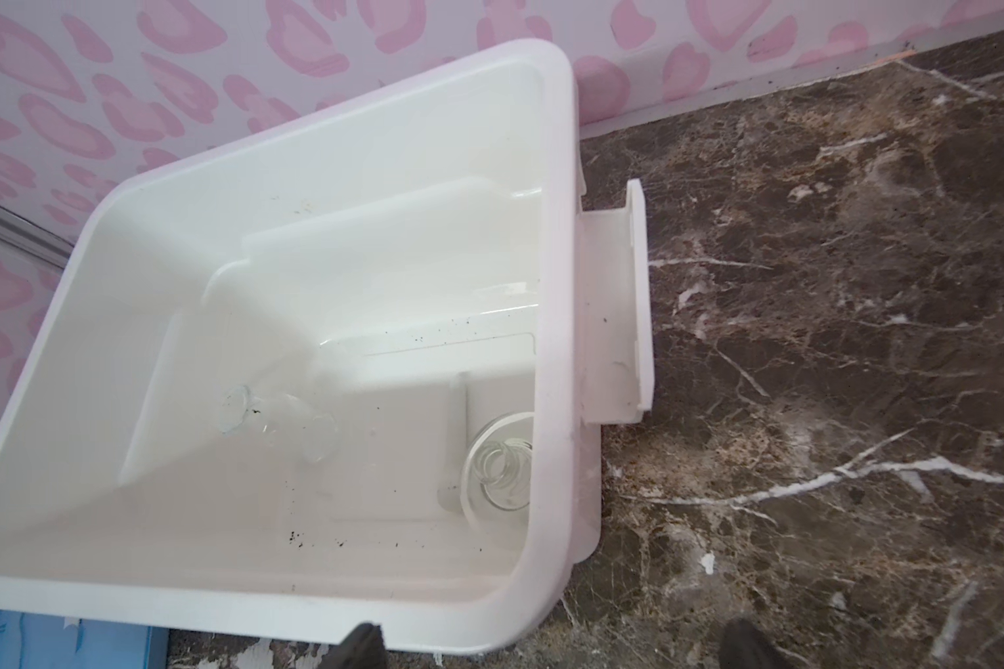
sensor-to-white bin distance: 0.34 meters
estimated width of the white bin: 0.23 meters
